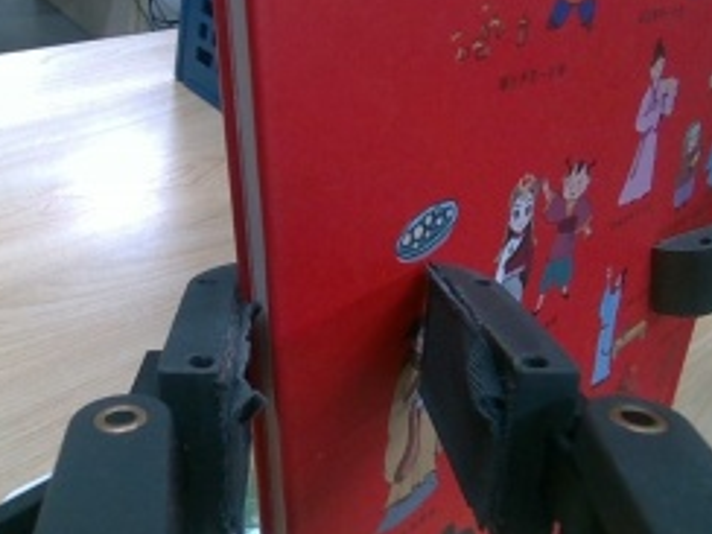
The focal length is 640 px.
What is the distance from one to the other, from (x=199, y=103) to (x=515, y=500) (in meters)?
0.436

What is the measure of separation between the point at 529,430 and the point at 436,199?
0.126 ft

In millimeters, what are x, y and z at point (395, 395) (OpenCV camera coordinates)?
(6, 21, 106)

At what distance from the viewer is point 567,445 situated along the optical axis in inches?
2.92

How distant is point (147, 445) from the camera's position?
0.196 feet

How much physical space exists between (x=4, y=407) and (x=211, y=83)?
0.980ft

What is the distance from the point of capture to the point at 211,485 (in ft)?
0.238

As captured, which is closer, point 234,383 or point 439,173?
point 234,383

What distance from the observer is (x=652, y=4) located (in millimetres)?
142

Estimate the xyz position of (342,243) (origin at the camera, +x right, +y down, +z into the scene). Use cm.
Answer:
(-0.2, -0.3, 8.8)

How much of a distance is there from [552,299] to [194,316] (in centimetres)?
10.1

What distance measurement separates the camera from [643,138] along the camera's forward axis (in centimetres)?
17.1

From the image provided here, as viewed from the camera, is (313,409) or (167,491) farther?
(313,409)

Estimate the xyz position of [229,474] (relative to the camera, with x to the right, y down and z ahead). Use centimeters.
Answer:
(-1.5, 2.5, 7.4)

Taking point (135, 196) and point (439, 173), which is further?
point (135, 196)

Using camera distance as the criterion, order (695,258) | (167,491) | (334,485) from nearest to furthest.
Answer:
(167,491), (334,485), (695,258)

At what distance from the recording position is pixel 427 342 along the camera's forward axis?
0.337ft

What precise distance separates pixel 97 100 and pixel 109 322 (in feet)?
0.706

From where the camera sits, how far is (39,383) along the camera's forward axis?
0.821 ft

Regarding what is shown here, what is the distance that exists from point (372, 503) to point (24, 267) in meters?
0.254

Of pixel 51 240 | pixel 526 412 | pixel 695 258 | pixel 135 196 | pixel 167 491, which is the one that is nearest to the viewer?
pixel 167 491

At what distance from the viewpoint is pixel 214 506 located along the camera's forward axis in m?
0.073

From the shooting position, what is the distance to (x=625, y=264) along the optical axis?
18.6 cm
